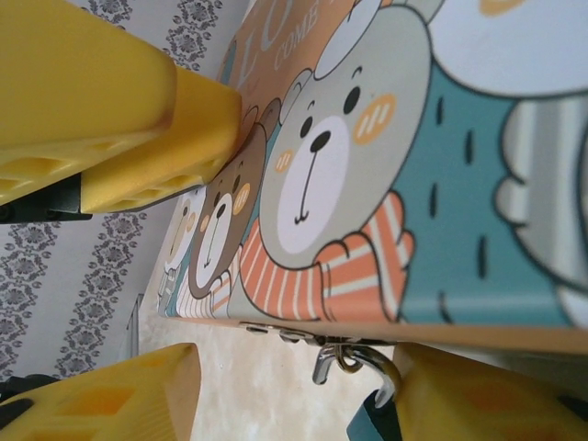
Report the depth difference of point (219, 42) with respect to point (537, 209). Answer in cm.
=> 64.6 centimeters.
am i right that point (105, 27) is further from camera than point (223, 390)
True or false?
=> False.
For point (58, 299) and point (236, 293), which is farther from the camera?
=> Point (58, 299).
I want to know how far point (142, 117) is from the camera. Answer in cm.
=> 6.6 centimeters.
Between point (537, 209) and point (236, 293), what's the distance? Answer in cm.
=> 5.6 centimeters.
